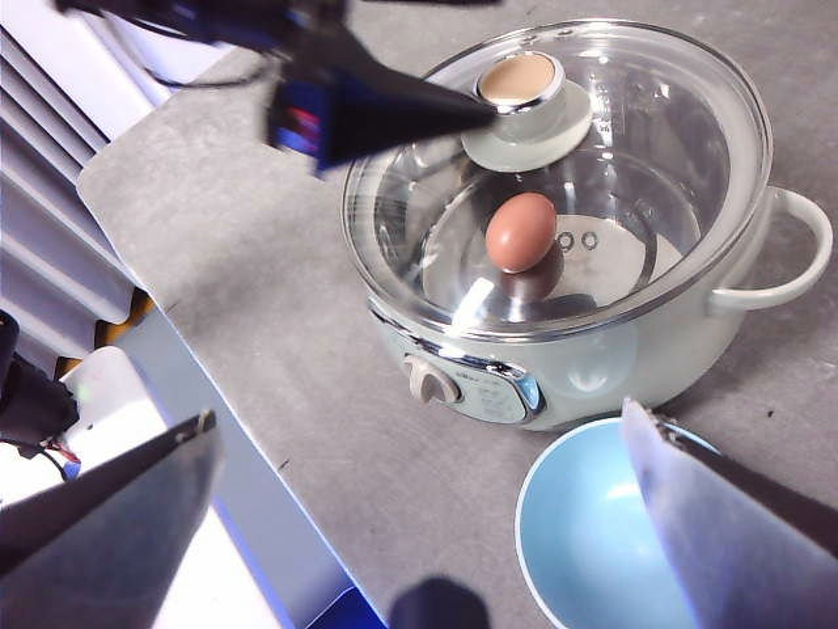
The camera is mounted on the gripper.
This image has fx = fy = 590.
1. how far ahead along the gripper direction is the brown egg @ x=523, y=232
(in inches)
10.1 in
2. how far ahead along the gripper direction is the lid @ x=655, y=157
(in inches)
11.0 in
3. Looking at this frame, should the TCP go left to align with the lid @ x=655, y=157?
no
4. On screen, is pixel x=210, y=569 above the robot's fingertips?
no
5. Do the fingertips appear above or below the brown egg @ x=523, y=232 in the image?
below
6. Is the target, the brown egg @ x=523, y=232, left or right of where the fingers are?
right
